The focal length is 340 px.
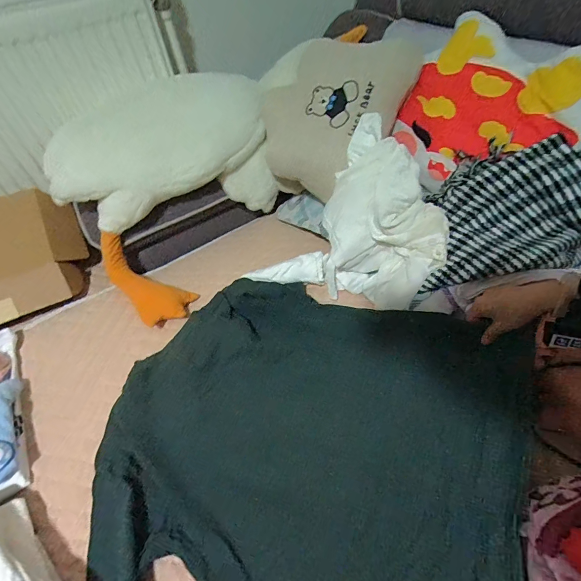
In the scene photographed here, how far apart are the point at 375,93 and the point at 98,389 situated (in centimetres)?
88.0

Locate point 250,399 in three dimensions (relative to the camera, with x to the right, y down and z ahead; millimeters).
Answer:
(-71, 193, 598)

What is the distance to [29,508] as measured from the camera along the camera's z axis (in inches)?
19.19

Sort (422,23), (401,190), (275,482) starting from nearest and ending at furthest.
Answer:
(275,482) → (401,190) → (422,23)

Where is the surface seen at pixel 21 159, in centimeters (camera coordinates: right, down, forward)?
(-67.4, -32.9, 85.0)

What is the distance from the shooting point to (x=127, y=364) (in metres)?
0.64

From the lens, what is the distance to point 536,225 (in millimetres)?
546

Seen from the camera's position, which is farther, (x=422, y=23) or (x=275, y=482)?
(x=422, y=23)

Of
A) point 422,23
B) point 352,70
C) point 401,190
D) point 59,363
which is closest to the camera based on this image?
point 401,190

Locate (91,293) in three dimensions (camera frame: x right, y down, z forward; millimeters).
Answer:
(-465, 6, 791)

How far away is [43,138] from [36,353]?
1.778 feet

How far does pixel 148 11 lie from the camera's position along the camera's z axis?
2.587 ft

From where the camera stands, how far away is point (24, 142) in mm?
830

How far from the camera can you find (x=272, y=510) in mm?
472

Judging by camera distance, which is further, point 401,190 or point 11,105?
point 11,105

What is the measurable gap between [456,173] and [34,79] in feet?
3.11

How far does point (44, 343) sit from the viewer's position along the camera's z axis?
695 millimetres

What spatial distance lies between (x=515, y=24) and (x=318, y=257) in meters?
0.51

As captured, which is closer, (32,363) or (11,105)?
(32,363)

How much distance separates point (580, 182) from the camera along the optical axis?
510 mm

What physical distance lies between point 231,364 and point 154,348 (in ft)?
0.53

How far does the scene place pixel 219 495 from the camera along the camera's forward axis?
48.9 centimetres

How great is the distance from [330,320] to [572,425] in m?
0.39
